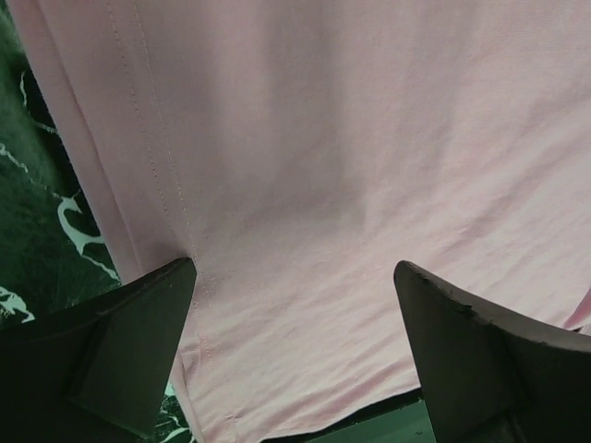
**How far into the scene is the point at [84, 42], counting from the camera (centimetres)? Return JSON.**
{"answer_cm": 10.0}

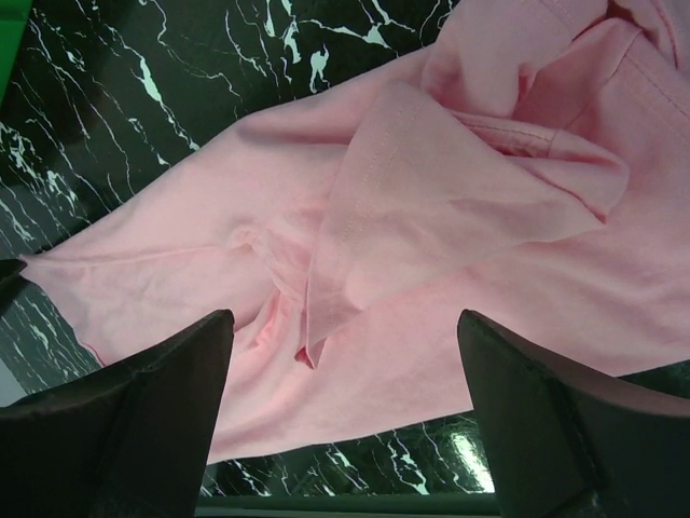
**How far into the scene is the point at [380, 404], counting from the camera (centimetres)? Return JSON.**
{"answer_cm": 28.6}

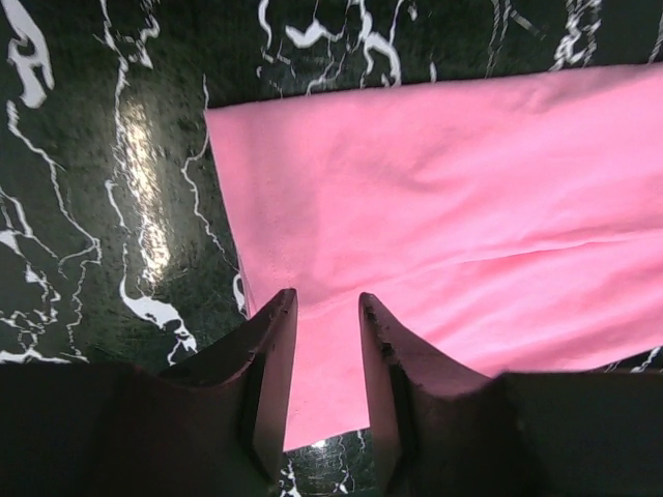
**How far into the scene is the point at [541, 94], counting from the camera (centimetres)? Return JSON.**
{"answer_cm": 20.3}

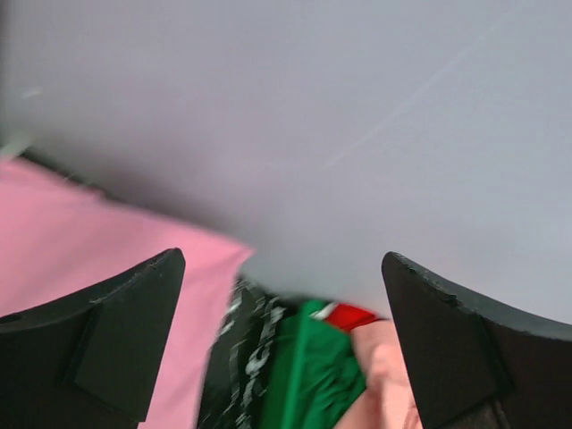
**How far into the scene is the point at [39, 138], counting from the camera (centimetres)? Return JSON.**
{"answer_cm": 31.6}

